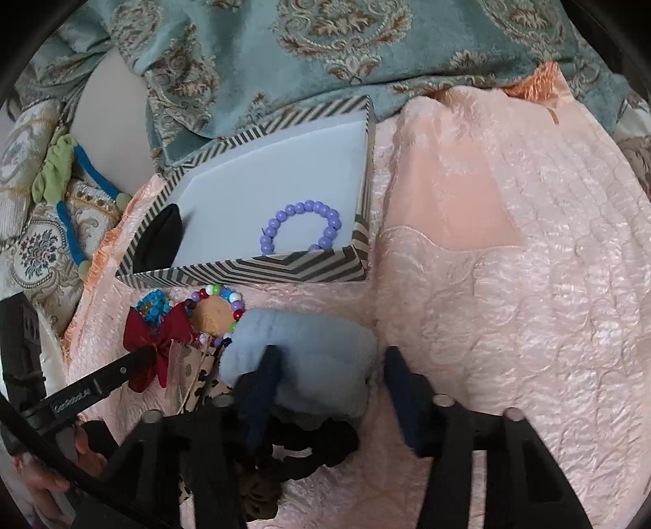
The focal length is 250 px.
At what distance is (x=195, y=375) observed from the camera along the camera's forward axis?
126 millimetres

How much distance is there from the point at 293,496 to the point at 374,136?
30.7 cm

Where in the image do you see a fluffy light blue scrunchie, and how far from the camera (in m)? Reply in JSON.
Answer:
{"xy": [301, 358], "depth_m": 0.107}

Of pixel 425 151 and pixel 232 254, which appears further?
pixel 232 254

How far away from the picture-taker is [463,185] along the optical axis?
16.2 centimetres

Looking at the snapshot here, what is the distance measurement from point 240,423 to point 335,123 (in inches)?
12.38

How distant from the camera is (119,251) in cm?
39.4

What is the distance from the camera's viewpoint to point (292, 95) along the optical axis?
0.988 feet

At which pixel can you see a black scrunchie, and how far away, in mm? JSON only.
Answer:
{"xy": [313, 447], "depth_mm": 97}

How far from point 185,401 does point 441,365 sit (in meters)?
0.14

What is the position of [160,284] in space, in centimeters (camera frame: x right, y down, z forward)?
(-18.3, -0.5, 23.1)

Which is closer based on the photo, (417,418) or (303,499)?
(417,418)

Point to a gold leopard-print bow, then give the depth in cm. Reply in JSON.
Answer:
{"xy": [195, 370], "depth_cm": 12.8}

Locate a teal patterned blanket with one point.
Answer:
(325, 48)

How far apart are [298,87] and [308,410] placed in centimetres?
41.0

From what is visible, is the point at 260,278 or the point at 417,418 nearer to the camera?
the point at 417,418

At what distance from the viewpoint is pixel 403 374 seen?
0.09 meters

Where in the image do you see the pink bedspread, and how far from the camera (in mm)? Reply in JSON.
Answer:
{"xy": [508, 285], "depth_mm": 115}

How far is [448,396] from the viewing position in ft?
0.25

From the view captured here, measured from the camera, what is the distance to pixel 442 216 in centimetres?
14.8

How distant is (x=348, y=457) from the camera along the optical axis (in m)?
0.10

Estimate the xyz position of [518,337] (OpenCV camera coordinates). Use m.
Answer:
(0.099, 0.025, 0.101)

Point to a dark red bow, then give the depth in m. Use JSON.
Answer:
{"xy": [156, 346], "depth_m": 0.172}
